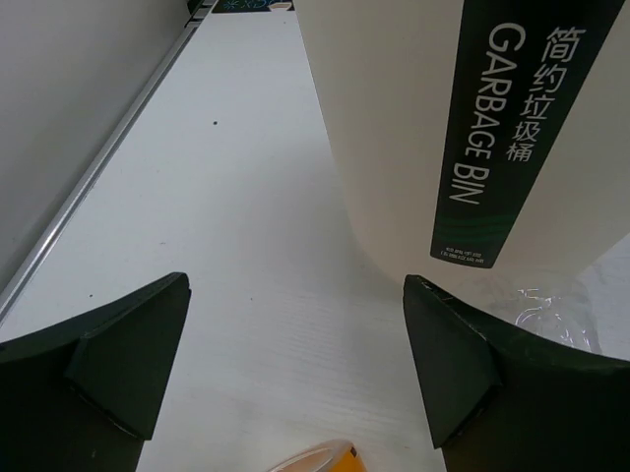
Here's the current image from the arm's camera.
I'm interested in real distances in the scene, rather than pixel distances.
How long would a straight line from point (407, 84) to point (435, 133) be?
They're about 0.7 inches apart.
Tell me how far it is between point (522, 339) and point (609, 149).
2.4 inches
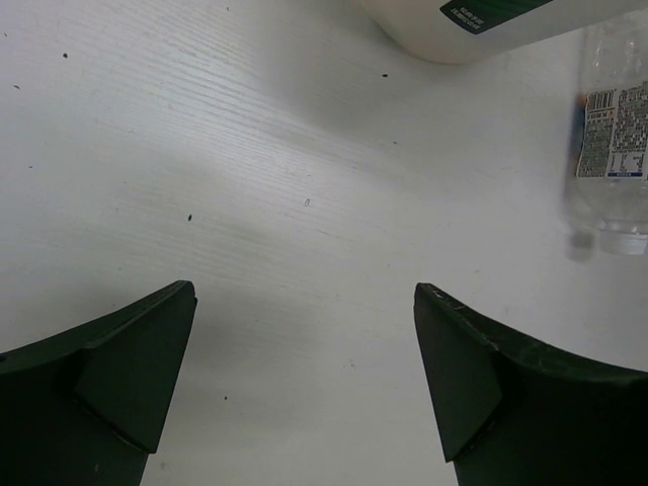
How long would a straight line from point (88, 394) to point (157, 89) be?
They're about 7.3 inches apart.
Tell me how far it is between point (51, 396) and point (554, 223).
14.4 inches
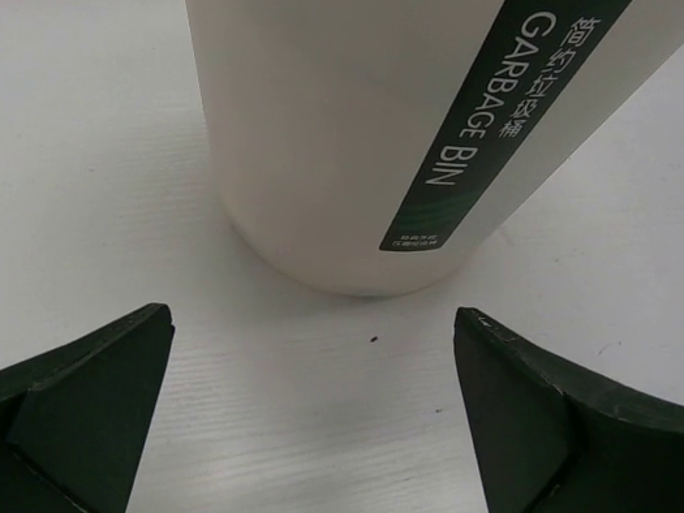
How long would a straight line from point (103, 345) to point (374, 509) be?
They're about 5.9 inches apart.
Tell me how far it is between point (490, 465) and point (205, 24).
5.8 inches
